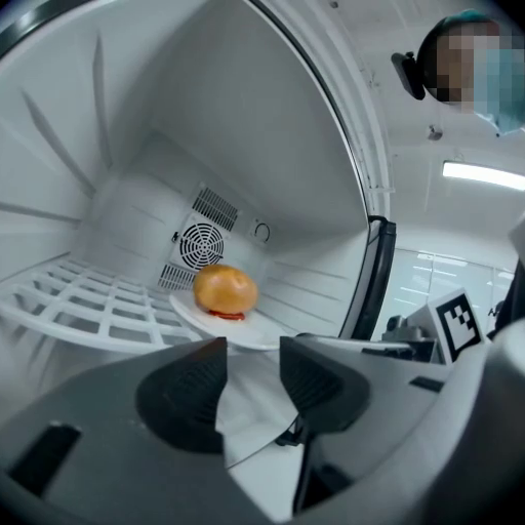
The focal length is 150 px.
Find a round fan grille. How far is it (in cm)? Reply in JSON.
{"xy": [202, 245], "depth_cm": 25.5}
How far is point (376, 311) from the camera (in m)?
0.219
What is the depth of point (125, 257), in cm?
18.4
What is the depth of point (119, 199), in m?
0.163
